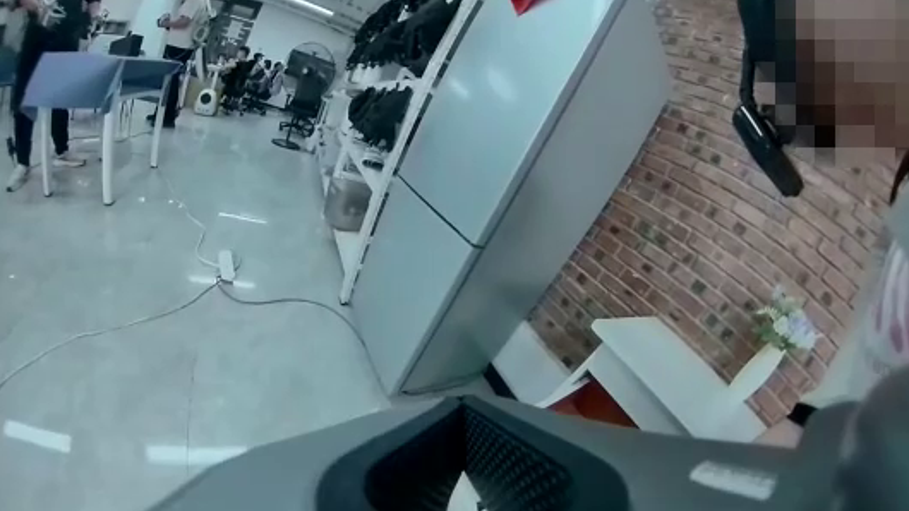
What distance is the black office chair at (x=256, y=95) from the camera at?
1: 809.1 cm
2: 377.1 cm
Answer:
2
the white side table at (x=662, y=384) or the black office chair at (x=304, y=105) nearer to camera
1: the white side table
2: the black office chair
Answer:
1
